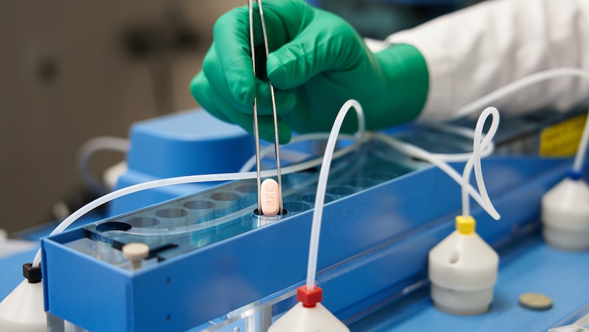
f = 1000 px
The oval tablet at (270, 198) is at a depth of 0.466 m.
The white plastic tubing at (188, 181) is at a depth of 0.487 m.
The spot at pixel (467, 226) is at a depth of 0.518 m.
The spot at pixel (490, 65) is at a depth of 0.650 m.
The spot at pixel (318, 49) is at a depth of 0.522 m.
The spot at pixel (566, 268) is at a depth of 0.591 m.
